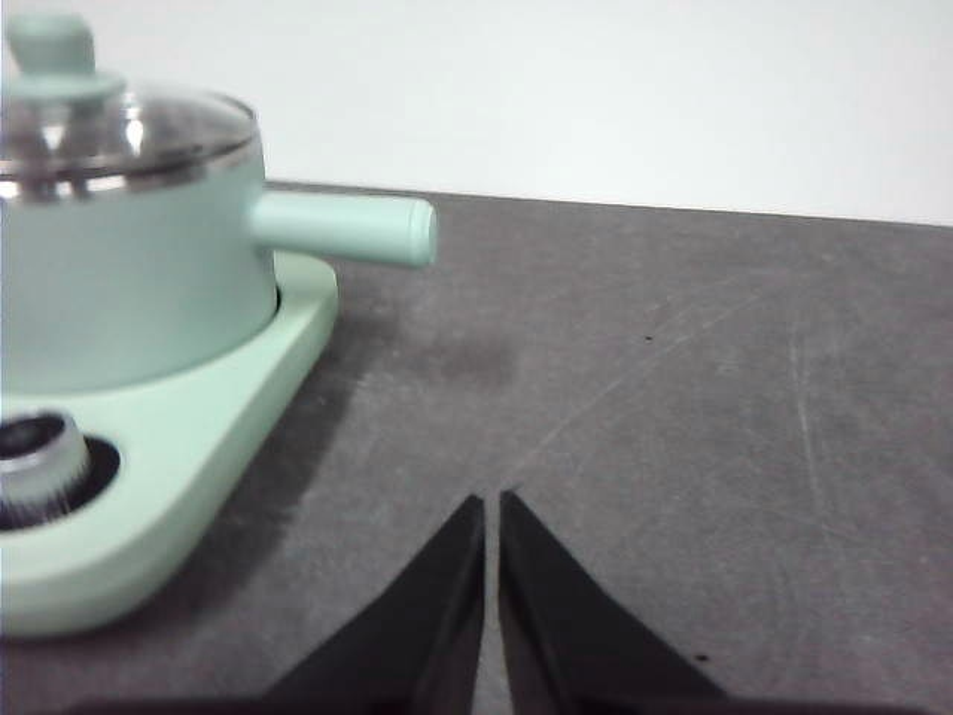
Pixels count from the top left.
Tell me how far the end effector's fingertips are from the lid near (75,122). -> 26.1 centimeters.
